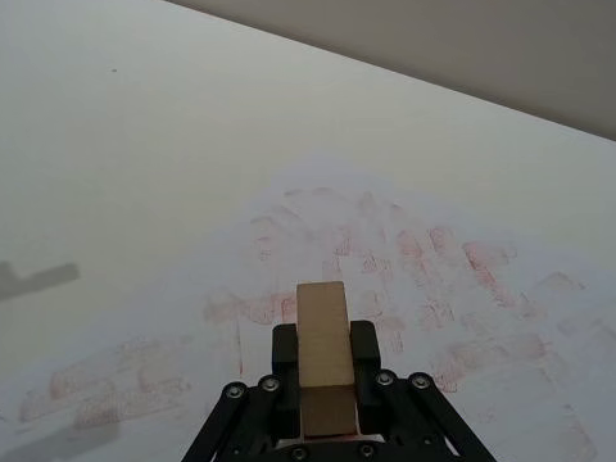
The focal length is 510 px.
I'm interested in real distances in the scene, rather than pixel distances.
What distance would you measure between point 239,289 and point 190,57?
0.829 ft

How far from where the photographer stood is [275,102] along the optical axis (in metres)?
0.363

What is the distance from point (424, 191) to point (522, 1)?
15.8 centimetres

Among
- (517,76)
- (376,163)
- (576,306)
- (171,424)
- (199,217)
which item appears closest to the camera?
(171,424)

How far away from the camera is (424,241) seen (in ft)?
0.870

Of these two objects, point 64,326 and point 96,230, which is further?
point 96,230

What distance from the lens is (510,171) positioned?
0.316m

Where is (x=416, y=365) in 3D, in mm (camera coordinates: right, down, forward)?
(45, 55, 211)

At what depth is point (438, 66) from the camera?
39.6 centimetres

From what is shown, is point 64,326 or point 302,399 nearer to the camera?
point 302,399

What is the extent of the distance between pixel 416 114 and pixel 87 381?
27.0 cm

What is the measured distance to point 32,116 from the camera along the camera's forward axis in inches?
13.05

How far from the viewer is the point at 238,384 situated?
14.8cm

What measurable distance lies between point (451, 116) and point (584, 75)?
9.3 cm

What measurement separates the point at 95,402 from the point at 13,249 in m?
0.099

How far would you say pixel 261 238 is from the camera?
26.0 cm

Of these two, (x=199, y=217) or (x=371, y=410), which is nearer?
(x=371, y=410)

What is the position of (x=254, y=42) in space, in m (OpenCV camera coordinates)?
(-0.046, -0.165, 0.435)

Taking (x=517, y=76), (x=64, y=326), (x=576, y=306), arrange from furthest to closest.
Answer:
(x=517, y=76) → (x=576, y=306) → (x=64, y=326)

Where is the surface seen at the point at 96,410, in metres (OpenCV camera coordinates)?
(-0.077, 0.065, 0.187)

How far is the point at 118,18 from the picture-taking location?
462 mm

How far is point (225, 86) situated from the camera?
0.376 meters

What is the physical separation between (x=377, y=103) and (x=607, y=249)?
0.181 m
